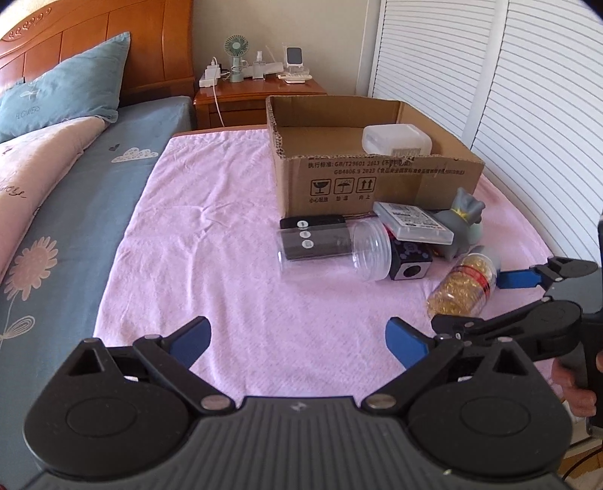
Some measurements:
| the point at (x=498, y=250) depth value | 0.29 meters. |
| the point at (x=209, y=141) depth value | 0.43 meters. |
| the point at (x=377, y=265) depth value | 0.22 meters. |
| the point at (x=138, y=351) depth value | 0.08 meters. |
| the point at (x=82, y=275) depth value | 0.33 meters. |
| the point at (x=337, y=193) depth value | 0.28 meters. |
